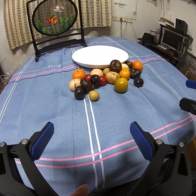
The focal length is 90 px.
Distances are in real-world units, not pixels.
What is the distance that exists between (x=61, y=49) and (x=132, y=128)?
24.39 inches

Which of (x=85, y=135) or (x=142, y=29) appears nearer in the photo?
(x=85, y=135)

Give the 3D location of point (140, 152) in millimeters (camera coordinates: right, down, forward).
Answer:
(77, 98, 132)

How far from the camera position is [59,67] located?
14.29 inches

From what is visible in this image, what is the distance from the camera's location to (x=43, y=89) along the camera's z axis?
0.269m

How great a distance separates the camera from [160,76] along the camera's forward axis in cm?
31.3

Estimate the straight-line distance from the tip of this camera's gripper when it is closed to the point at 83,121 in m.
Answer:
0.068

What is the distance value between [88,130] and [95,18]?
3.849 ft

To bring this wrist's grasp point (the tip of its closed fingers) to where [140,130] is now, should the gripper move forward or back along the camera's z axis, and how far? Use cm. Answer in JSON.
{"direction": "back", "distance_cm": 4.4}

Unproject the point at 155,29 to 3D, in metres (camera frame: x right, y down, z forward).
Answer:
(1.058, -1.193, 1.049)

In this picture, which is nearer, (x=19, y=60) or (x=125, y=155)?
(x=125, y=155)

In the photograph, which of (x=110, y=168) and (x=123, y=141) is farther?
(x=123, y=141)

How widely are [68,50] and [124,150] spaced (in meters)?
0.596

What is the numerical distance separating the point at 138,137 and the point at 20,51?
1542mm

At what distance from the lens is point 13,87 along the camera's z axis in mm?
271

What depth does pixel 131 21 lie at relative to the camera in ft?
3.263

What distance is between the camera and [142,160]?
0.399 feet

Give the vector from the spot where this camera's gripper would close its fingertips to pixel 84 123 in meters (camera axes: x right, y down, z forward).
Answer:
(-0.018, 0.023, 0.058)

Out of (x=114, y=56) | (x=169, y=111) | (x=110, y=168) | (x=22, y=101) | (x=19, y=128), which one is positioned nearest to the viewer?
(x=110, y=168)

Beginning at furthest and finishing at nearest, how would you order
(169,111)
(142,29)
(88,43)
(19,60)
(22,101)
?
(142,29) > (19,60) > (88,43) > (22,101) > (169,111)

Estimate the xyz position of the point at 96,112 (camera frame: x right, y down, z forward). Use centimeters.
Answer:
(-0.3, 3.2, 21.0)

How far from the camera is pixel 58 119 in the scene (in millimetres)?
195

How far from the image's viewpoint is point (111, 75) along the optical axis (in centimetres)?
26.6

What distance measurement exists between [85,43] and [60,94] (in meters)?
0.452

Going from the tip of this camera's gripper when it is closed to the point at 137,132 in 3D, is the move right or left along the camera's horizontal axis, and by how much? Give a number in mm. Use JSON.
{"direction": "right", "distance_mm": 53}

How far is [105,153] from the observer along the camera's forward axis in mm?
140

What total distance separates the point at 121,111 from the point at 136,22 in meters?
1.567
